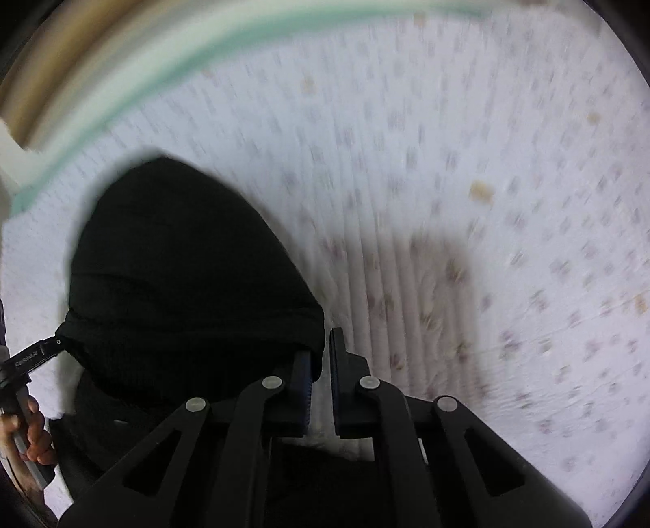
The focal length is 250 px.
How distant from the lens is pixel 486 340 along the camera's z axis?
13.1 centimetres

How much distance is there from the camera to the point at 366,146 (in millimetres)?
201

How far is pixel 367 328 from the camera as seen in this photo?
0.504 ft

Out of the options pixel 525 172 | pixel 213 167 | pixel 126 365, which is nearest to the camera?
pixel 126 365

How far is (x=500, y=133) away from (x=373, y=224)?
0.17 m

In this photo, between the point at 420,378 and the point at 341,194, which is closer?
the point at 420,378

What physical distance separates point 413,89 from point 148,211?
0.948ft

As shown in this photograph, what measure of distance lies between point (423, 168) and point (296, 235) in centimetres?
11.7

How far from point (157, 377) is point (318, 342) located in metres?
0.10

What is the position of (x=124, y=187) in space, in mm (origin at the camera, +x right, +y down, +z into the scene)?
(-187, -77, 168)

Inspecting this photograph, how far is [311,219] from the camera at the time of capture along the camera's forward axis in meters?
0.19

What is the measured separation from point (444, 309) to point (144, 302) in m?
0.20

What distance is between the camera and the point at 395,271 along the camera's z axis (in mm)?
162

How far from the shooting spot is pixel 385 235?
0.17 m

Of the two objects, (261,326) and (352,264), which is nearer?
(261,326)

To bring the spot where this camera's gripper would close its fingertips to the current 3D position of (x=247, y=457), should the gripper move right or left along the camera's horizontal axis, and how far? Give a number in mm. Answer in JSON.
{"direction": "left", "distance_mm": 20}

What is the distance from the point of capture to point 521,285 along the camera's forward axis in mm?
135

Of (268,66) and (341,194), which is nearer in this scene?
(341,194)

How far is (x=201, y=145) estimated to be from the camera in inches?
9.97

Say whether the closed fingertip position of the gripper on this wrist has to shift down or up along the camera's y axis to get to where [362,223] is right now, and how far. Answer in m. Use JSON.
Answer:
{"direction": "up", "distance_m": 0.070}

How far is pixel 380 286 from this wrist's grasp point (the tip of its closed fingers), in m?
0.05

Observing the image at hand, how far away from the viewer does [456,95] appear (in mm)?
197

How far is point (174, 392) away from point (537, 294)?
0.815 ft

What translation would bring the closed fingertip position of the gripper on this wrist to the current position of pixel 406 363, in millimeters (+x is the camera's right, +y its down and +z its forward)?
(50, 21, 11)

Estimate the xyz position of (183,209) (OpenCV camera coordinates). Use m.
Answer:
(-0.102, -0.043, 0.155)

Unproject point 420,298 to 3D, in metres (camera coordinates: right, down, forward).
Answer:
(0.062, 0.018, 0.152)

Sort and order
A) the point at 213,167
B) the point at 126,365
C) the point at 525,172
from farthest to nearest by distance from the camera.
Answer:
the point at 213,167 > the point at 525,172 > the point at 126,365
